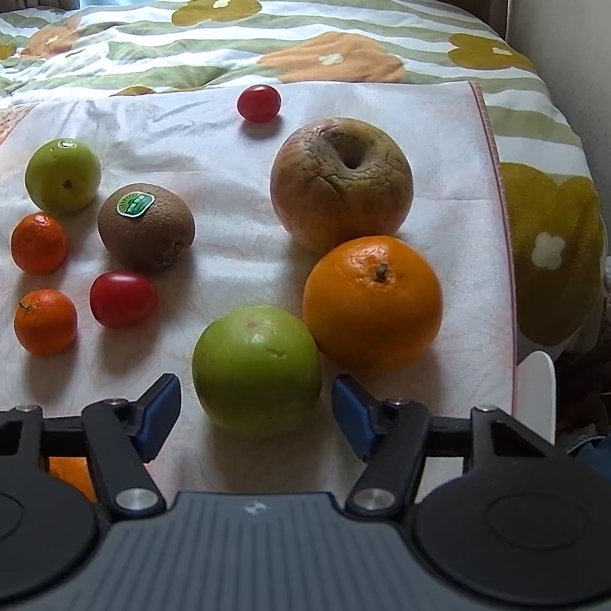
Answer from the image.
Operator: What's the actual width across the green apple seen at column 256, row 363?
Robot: 4.3 cm
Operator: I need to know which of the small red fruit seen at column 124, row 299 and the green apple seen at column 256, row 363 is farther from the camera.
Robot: The small red fruit
